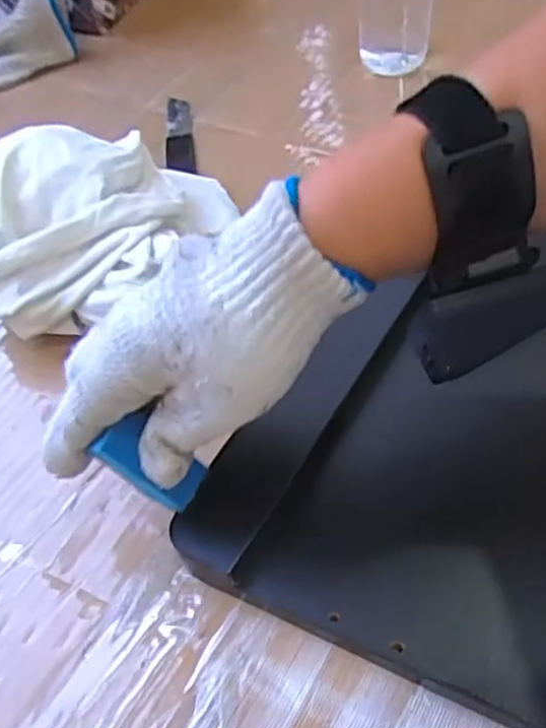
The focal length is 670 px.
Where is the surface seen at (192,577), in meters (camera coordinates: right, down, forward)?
(-0.040, 0.109, 0.320)

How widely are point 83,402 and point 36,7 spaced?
0.500 m

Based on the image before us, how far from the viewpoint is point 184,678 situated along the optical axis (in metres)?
0.284

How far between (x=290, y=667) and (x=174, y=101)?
19.35 inches

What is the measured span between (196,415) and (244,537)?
0.075 meters

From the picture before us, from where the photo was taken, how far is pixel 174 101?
636 mm

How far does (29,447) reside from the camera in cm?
39.9

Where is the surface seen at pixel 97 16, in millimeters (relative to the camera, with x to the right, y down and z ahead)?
(-148, -280, 734)

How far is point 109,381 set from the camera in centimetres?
27.5

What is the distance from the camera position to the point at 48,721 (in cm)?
27.6

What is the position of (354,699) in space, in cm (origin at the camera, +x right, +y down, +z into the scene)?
(3.5, 15.0, 26.5)

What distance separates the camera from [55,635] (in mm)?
308

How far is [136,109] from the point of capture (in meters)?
0.641

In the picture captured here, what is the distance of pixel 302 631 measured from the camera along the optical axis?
29.3 cm

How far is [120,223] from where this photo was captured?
1.430ft

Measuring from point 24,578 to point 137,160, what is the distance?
0.262m
